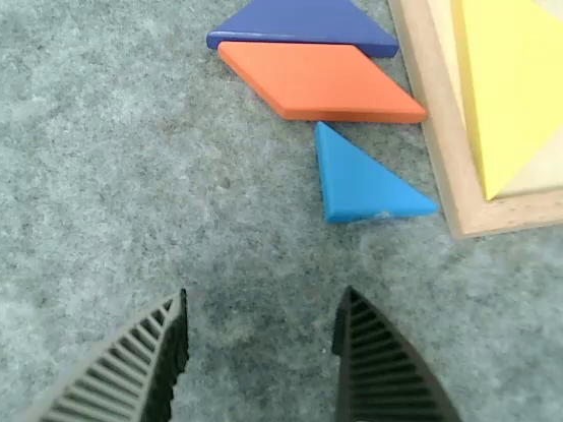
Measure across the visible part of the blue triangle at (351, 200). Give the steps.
Actual span ≈ 2.4 cm
Edges: (336, 222), (379, 162)
Span in pixels = √((379 - 336)² + (222 - 162)²) = 74 px
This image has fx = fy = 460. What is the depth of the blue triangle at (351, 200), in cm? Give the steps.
Distance = focal length · actual span / span in pixels = 460 · 2.4 / 74 = 14.9 cm
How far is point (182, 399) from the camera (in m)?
0.142
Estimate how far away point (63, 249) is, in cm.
15.4
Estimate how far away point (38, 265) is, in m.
0.153
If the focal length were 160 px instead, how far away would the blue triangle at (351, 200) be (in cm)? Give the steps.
Distance = focal length · actual span / span in pixels = 160 · 2.4 / 74 = 5.2 cm
